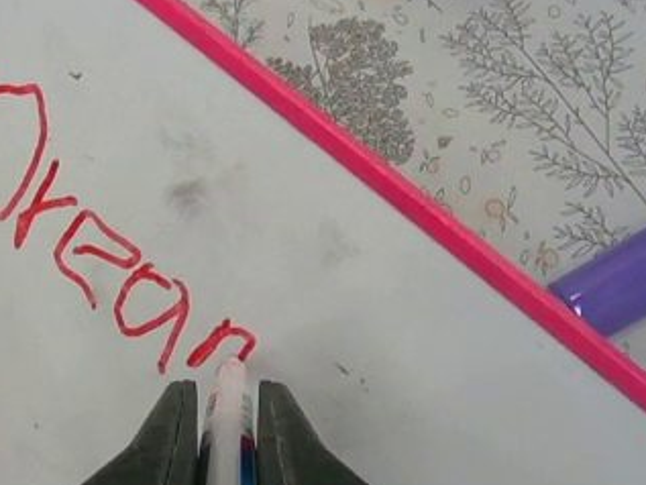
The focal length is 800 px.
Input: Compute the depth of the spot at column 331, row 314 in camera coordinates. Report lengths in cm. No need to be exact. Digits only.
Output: 19
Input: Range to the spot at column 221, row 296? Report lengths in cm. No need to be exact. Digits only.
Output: 20
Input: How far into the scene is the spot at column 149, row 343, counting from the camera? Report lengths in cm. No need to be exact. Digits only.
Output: 21
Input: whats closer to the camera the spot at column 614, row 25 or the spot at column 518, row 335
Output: spot at column 518, row 335
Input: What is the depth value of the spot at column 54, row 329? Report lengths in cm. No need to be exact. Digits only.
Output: 22
